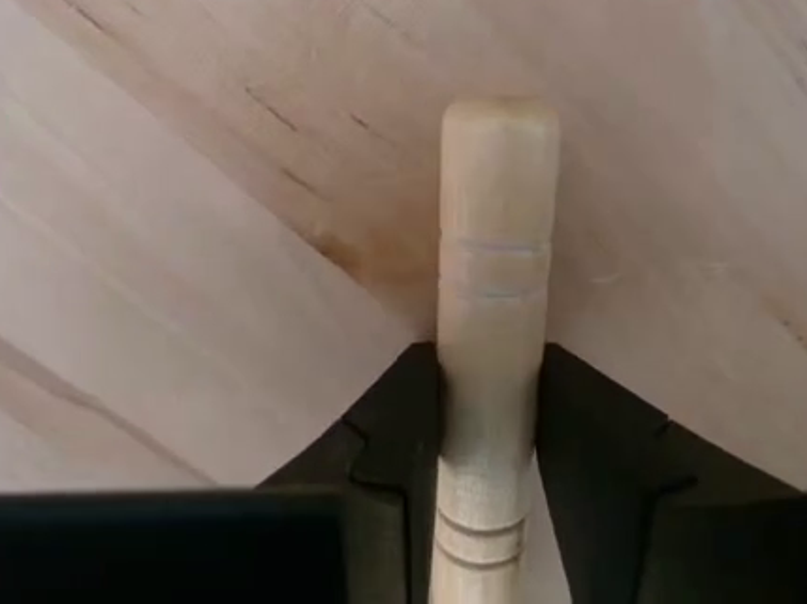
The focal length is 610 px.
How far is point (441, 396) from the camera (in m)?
0.10
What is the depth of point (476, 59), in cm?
10.0
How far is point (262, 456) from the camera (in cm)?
11.4
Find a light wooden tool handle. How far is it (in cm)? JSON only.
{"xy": [499, 132], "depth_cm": 8.2}
